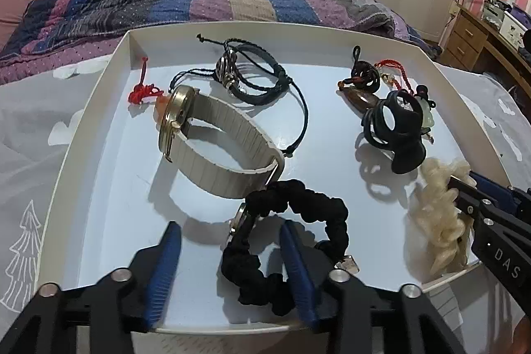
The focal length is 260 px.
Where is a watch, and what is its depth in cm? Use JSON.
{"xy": [223, 181], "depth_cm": 12.4}
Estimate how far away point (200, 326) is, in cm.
10.5
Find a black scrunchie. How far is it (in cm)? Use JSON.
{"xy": [260, 289], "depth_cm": 10.0}
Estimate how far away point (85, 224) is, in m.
0.13
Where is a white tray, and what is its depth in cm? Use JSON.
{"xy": [118, 193], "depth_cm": 14.8}
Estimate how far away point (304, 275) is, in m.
0.08
